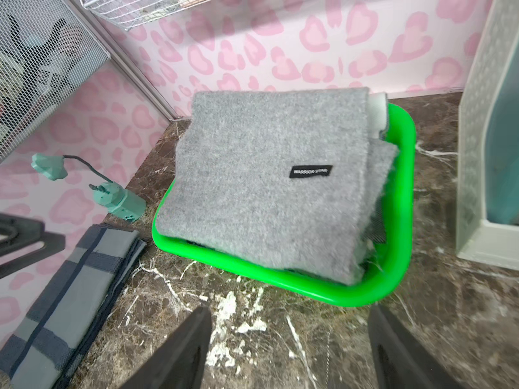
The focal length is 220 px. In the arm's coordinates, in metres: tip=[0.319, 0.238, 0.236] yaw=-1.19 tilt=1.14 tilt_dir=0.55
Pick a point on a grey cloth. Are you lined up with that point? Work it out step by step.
Grey cloth: pixel (281, 222)
Where the gripper would land if it went straight down: (352, 354)
Offset right in the image ≈ -0.042 m
Offset up in the image ≈ 0.105 m
Image right, in the arm's axes = (cos(yaw), sin(yaw)) = (cos(-1.19), sin(-1.19)) = (0.372, -0.928)
Image up, in the arm's axes = (-sin(yaw), cos(yaw)) = (0.928, 0.372)
Move = offset right × image right + offset up × image up = -0.042 × (0.372, -0.928) + 0.105 × (0.928, 0.372) = (0.082, 0.078) m
New position = tip + move = (0.319, 0.238) + (0.082, 0.078) = (0.401, 0.316) m
Length of the move = √(0.082² + 0.078²) = 0.113 m
Lined up (within 0.02 m)? 0.113 ≥ 0.02, so no
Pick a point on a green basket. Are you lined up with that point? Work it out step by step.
Green basket: pixel (383, 276)
Where the gripper would land if it went straight down: (352, 354)
Offset right in the image ≈ 0.050 m
Offset up in the image ≈ 0.051 m
Image right, in the arm's axes = (cos(yaw), sin(yaw)) = (cos(-1.19), sin(-1.19)) = (0.372, -0.928)
Image up, in the arm's axes = (-sin(yaw), cos(yaw)) = (0.928, 0.372)
Move = offset right × image right + offset up × image up = 0.050 × (0.372, -0.928) + 0.051 × (0.928, 0.372) = (0.066, -0.027) m
New position = tip + move = (0.319, 0.238) + (0.066, -0.027) = (0.385, 0.211) m
Length of the move = √(0.066² + (-0.027)²) = 0.071 m
Lined up (within 0.02 m)? 0.071 ≥ 0.02, so no
